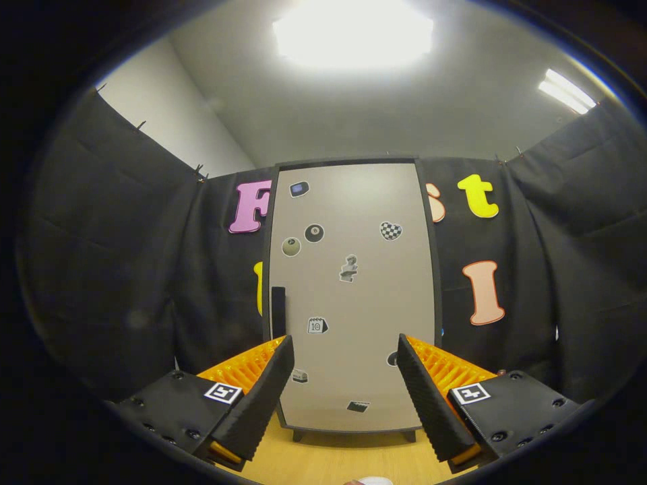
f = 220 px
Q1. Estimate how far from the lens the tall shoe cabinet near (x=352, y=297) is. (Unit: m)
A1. roughly 0.429 metres

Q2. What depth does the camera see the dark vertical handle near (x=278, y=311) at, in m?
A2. roughly 0.428 metres

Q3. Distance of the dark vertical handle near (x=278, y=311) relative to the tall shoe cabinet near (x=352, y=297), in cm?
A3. roughly 15.6 centimetres

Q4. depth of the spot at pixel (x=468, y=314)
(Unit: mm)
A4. roughly 724 millimetres

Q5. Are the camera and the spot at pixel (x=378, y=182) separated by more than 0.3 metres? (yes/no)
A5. yes

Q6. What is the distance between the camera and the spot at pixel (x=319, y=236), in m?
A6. roughly 0.483 metres

